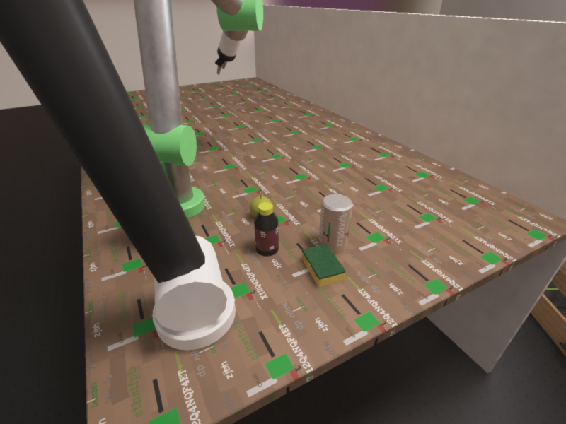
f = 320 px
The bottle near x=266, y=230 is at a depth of 0.677 m.
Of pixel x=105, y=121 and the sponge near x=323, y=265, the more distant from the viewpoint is the sponge near x=323, y=265.
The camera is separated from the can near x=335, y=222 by 0.672 m.
